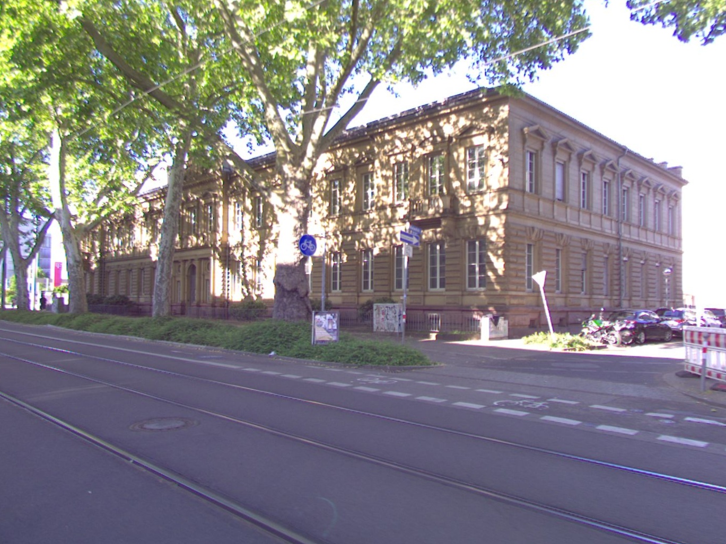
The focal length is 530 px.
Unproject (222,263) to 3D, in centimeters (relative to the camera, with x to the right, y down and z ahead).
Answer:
(-995, -59, 3771)

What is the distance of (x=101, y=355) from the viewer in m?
14.5

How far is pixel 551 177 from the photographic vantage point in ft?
82.9

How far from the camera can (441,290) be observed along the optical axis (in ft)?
82.3

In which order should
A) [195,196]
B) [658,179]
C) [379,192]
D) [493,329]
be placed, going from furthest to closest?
[195,196]
[658,179]
[379,192]
[493,329]

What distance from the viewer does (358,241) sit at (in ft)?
95.8

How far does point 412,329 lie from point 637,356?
1048 centimetres

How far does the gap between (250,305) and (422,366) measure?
21015mm

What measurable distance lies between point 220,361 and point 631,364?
10.8m

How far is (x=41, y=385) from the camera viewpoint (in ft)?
29.8

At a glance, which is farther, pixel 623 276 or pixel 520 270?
pixel 623 276

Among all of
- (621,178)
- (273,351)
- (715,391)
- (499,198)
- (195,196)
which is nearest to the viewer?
(715,391)

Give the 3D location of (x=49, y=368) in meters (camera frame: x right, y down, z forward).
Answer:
(-6.82, 2.05, 11.56)

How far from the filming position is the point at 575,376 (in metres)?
11.3

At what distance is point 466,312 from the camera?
23581mm

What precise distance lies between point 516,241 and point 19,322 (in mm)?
29977

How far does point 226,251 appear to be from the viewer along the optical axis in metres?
37.9

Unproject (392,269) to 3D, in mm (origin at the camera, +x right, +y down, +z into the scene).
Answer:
(1493, -96, 27047)

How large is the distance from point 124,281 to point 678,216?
4699cm

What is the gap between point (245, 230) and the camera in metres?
36.8

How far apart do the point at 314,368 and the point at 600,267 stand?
69.9 feet

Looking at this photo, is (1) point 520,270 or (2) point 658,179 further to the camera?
(2) point 658,179

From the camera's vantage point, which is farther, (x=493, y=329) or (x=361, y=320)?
(x=361, y=320)
